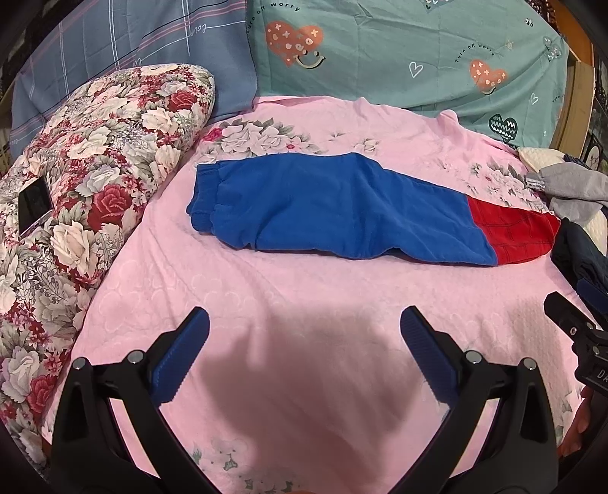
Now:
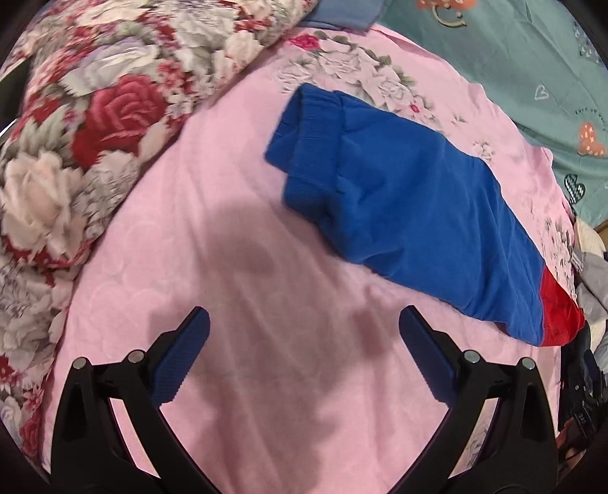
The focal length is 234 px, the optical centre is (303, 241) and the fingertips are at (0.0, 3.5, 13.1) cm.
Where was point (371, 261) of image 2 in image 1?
[251, 245]
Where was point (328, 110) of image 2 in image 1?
[210, 174]
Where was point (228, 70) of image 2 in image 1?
[162, 172]
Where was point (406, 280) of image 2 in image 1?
[283, 248]
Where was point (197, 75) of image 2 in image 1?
[143, 179]
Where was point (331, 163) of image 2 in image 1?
[214, 200]
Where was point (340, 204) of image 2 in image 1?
[214, 216]
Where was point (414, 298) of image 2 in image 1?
[292, 259]
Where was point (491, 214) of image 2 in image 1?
[366, 183]
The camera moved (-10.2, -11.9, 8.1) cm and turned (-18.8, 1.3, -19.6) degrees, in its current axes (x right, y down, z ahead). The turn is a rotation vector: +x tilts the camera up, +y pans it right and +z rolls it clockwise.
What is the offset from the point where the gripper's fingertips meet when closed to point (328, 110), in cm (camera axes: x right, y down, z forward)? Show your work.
In image 1: (210, 174)
Lens distortion: too large to triangulate
Estimated depth ≈ 16.7 cm
Right of the camera ≈ 2.0 cm
Down from the camera ≈ -10.6 cm
Offset = (right, down, depth) − fingertips = (2.0, -10.6, 16.7) − (0.0, 3.5, 13.1) = (2.0, -14.1, 3.6) cm
Is that point where the fingertips would close? no
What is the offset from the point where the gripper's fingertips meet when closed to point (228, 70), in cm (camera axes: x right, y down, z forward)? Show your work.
In image 1: (162, 172)
Lens distortion: large, but it has little effect on this depth
Corrected for the turn = (162, 172) rotated by (18.8, -1.3, 19.6) degrees = (177, 16)
Parallax in y = 16 − 70 = -54 px
Pixels from centre = 16 − 241 = -225 px
Depth = (focal length × move down − pixels from centre × move ahead) ÷ parallax = (234 × (-11.9) − (-225) × 8.1) ÷ (-54) = (-2784.6 − (-1822.5)) ÷ (-54) = -962.1 ÷ (-54) = 17.8 cm
Right of the camera ≈ -7.4 cm
Down from the camera ≈ -17.0 cm
Offset = (right, down, depth) − fingertips = (-7.4, -17.0, 17.8) − (0.0, 3.5, 13.1) = (-7.4, -20.5, 4.7) cm
Is that point where the fingertips would close? no
